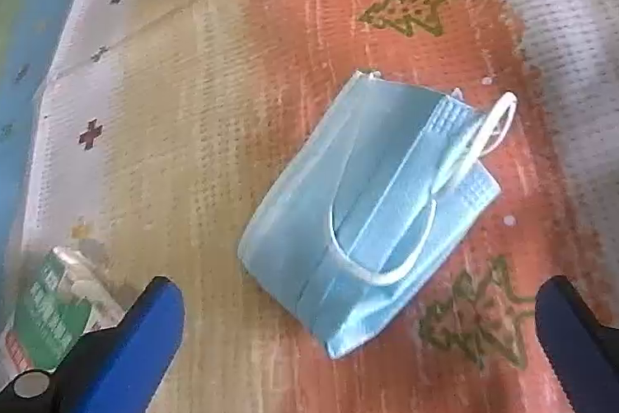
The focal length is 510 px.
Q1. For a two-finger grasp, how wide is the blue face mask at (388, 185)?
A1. 8.8cm.

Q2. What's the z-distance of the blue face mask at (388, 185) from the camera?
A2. 15.5cm.

